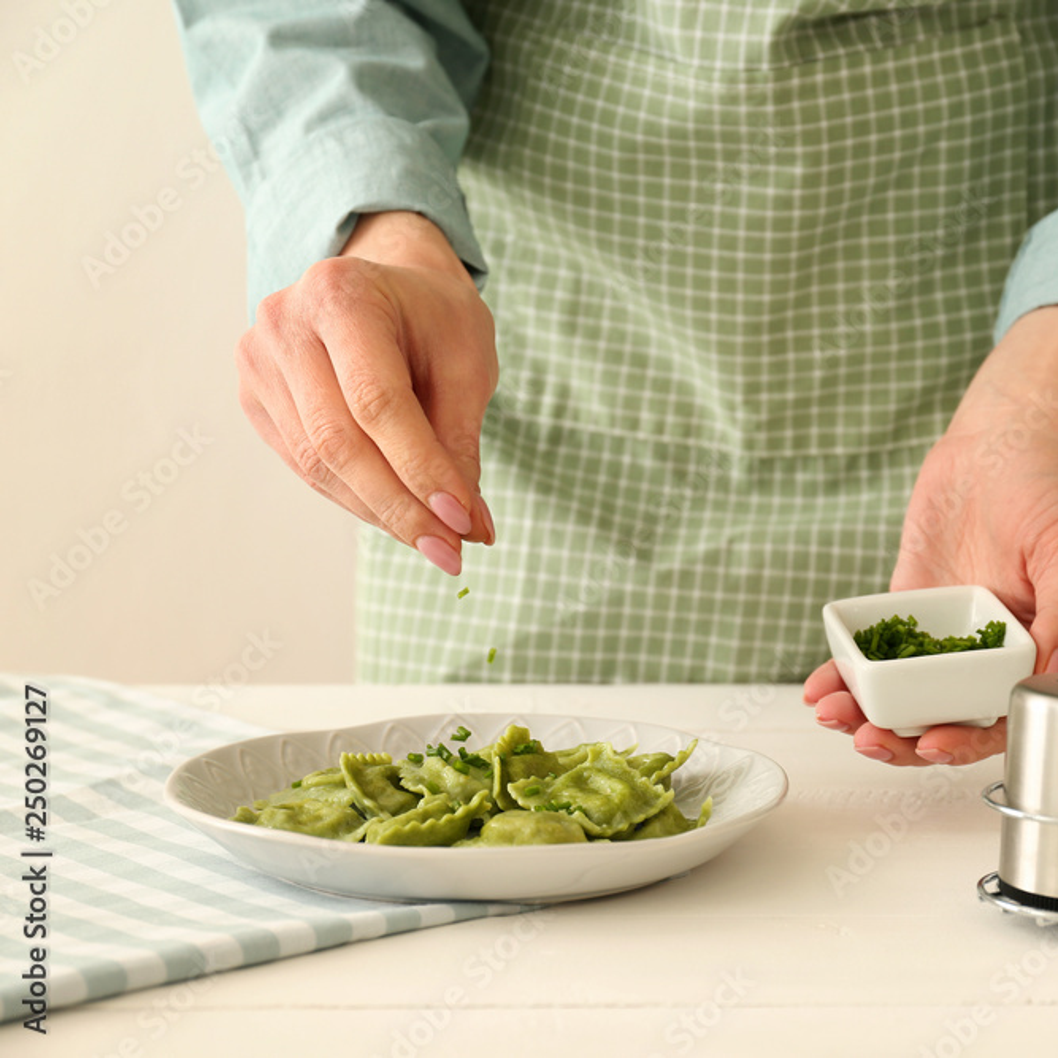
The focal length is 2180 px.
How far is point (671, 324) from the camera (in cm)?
136.9
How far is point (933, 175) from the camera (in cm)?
136.0
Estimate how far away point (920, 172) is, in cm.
135.7
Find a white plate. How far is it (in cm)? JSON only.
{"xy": [470, 870], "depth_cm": 84.5}
